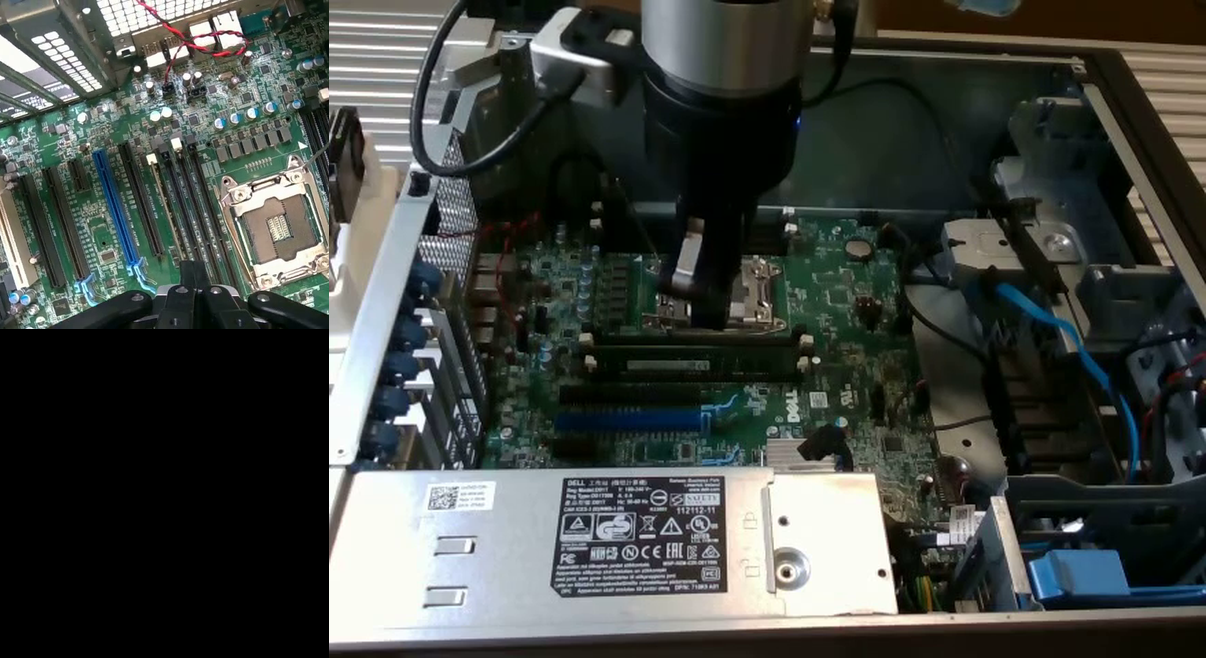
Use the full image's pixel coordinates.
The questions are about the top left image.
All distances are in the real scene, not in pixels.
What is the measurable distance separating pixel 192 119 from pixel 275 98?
0.222ft

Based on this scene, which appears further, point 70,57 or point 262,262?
point 262,262

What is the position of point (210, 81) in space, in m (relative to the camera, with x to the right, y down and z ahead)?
(0.037, -0.066, 0.214)

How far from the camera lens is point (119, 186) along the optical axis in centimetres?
21.4

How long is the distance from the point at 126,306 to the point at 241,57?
197mm

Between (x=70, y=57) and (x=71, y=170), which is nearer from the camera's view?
(x=70, y=57)

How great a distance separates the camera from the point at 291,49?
21.3 centimetres

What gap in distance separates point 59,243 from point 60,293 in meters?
0.04

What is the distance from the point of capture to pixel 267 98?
0.696 feet

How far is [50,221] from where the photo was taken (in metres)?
0.21

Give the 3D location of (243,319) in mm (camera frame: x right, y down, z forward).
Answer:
(23, 45, 77)

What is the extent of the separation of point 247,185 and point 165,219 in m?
0.07

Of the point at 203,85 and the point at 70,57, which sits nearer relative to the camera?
the point at 70,57

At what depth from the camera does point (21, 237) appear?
0.682ft

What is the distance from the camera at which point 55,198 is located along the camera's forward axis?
0.20 metres

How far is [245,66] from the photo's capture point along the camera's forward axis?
21.3 centimetres

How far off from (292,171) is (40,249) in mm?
203

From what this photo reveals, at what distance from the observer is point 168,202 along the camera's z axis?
0.21m

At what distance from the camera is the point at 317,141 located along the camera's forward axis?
0.20 metres

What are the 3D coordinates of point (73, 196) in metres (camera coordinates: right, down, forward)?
(-0.072, 0.025, 0.215)
